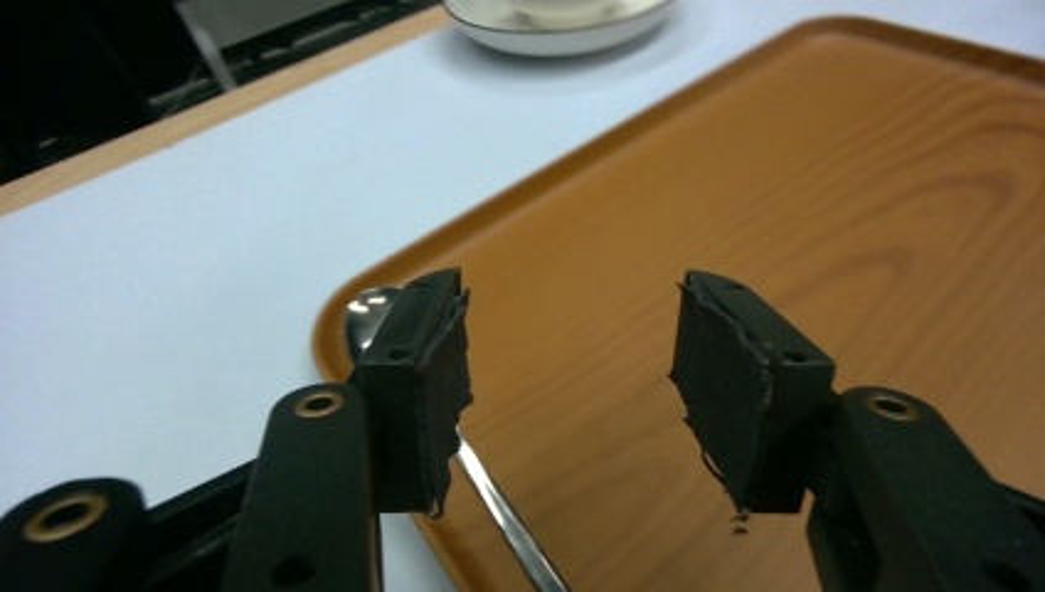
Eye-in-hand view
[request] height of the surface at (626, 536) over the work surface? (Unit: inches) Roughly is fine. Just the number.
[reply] 0
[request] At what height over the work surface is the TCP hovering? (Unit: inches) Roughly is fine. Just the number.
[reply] 3
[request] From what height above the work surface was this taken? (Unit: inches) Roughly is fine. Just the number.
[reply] 7
